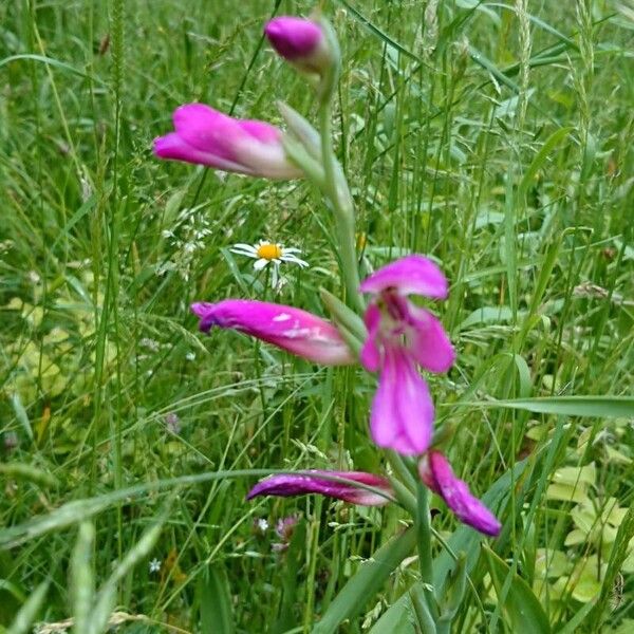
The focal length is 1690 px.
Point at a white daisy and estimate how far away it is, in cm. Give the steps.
Location: (268, 256)
Edges: (230, 248), (308, 264)
Size in pixels = √((308 - 230)² + (264 - 248)²) = 80 px
Real size ≈ 3.0 cm
Depth = focal length · real size / size in pixels = 1690 · 3.0 / 80 = 63.4 cm
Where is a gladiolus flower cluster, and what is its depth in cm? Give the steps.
Location: (315, 334)
Edges: (264, 30), (484, 533)
Size in pixels = √((484 - 264)² + (533 - 30)²) = 549 px
Real size ≈ 13.7 cm
Depth = focal length · real size / size in pixels = 1690 · 13.7 / 549 = 42.2 cm
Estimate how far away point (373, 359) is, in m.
0.412
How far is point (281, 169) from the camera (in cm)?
42.8
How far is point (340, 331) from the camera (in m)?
0.428
